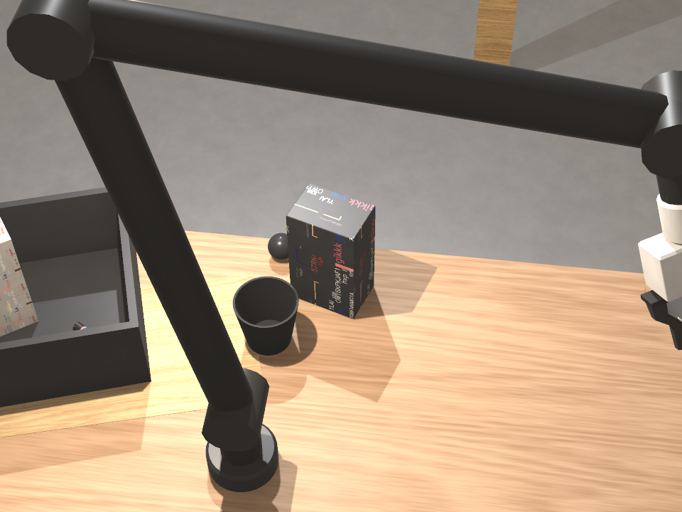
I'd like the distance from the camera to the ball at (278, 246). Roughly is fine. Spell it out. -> one hundred sixty-five centimetres
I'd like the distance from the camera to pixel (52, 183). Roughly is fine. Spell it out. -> two hundred ninety-nine centimetres
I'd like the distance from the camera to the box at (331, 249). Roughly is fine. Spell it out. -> one hundred fifty-two centimetres
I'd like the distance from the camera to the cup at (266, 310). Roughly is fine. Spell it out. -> one hundred fifty-nine centimetres
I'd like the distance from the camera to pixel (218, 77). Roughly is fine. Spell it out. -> ninety-seven centimetres
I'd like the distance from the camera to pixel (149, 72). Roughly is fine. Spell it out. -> three hundred twenty-eight centimetres
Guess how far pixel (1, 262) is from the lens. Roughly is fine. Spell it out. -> one hundred forty-nine centimetres
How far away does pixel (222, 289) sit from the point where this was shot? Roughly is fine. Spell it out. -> one hundred sixty-four centimetres
